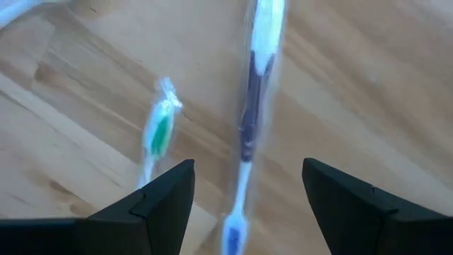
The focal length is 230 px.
### vertical offset, wrist-cam image, gripper line to the wrapped blue-handled toothbrush at <249, 121>
Up: 13 millimeters

### Suppose you drive the end effector forward by 48 millimeters. Would you still come up short of the wrapped blue-handled toothbrush at <249, 121>? Answer yes or no.
No

